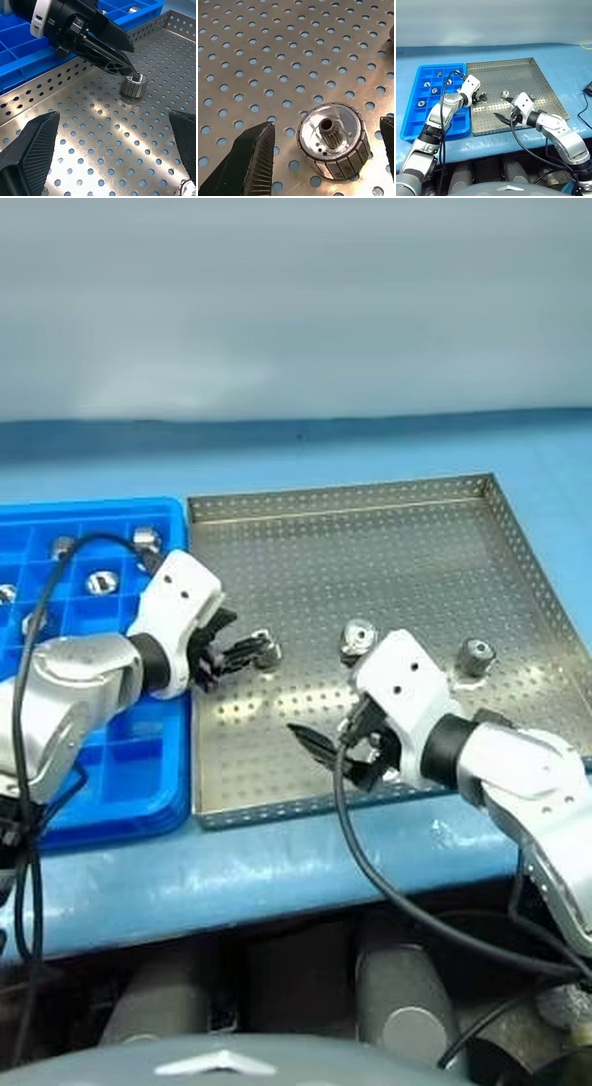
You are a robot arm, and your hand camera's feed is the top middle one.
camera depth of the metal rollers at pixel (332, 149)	141 millimetres
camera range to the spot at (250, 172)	72 millimetres
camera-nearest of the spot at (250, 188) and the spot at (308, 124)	the spot at (250, 188)
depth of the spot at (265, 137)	92 millimetres
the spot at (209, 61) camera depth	212 millimetres
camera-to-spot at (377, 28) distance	218 millimetres
